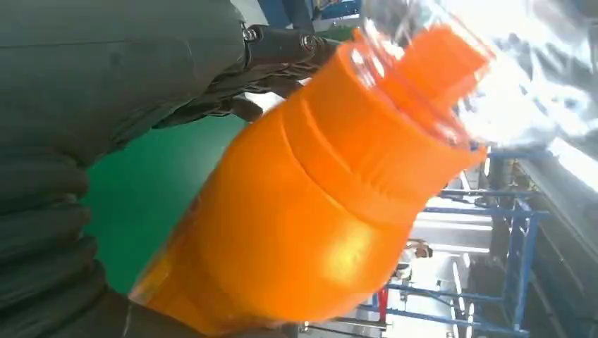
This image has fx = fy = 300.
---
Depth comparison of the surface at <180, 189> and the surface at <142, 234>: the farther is the surface at <180, 189>.
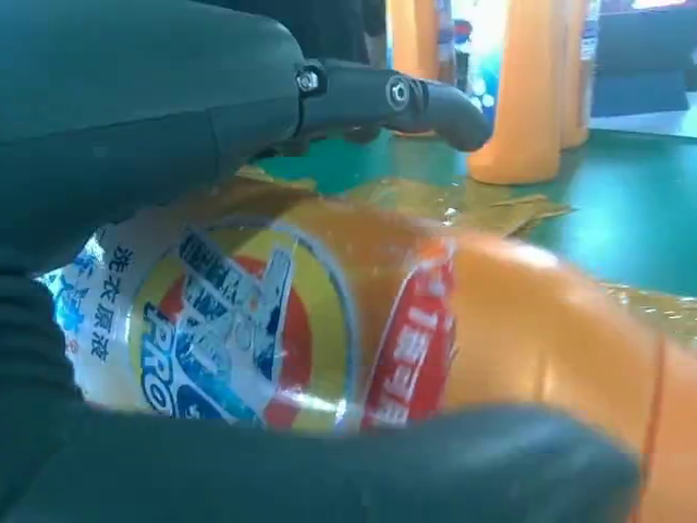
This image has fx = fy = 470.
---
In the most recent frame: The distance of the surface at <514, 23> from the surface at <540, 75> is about 47 mm.
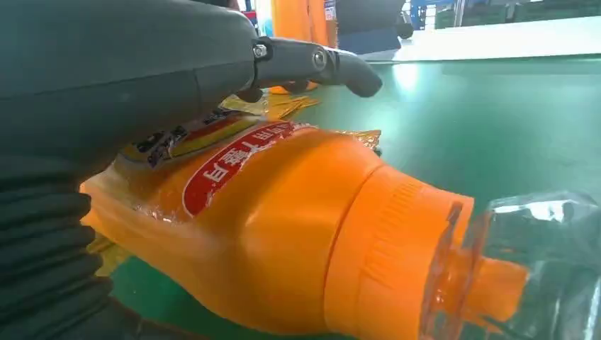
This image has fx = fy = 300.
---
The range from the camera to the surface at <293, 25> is 402 mm.
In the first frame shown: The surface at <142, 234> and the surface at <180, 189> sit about 91 mm from each other.
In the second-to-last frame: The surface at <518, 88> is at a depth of 381 mm.
